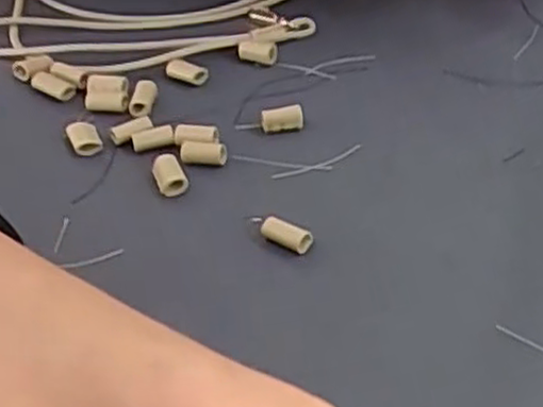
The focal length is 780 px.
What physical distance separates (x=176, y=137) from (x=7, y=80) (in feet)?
0.381

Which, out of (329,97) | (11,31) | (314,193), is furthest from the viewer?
(11,31)

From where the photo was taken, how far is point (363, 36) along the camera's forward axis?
0.456 m

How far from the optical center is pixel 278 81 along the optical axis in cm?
43.1

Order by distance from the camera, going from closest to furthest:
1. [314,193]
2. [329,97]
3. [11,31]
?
[314,193], [329,97], [11,31]

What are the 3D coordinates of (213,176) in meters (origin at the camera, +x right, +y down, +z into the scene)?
(-0.028, -0.013, 0.381)

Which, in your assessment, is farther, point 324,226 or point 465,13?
point 465,13

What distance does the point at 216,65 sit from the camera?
0.446 m

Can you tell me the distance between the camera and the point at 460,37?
17.44 inches

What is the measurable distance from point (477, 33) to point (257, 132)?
5.51 inches

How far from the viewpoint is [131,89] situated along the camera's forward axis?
41.8 cm

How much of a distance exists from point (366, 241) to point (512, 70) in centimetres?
11.8

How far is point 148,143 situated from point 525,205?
0.187m

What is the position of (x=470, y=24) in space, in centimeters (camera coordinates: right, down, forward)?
(11.4, -10.3, 44.7)

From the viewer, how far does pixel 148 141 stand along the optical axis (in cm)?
38.9

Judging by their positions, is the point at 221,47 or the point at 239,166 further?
the point at 221,47

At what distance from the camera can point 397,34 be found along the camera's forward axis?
45.4cm

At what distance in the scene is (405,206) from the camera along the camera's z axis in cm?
38.7

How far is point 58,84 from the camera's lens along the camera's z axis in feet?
1.405

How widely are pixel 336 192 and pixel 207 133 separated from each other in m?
0.070

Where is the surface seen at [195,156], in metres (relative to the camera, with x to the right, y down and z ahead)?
(-0.037, -0.023, 0.380)

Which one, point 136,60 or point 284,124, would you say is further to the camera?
point 136,60
